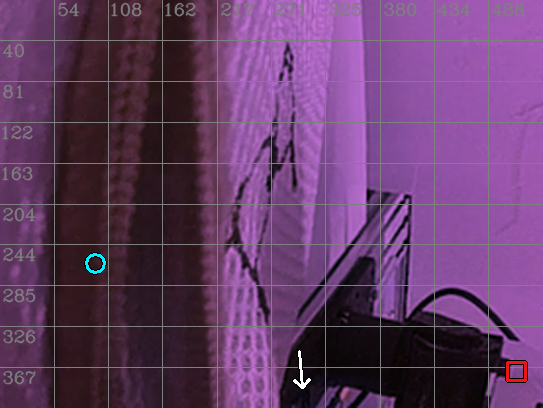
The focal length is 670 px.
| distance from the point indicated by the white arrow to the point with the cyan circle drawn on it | 46.2 cm |
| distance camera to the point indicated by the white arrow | 50.2 cm |
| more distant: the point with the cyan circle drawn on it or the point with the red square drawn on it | the point with the red square drawn on it |
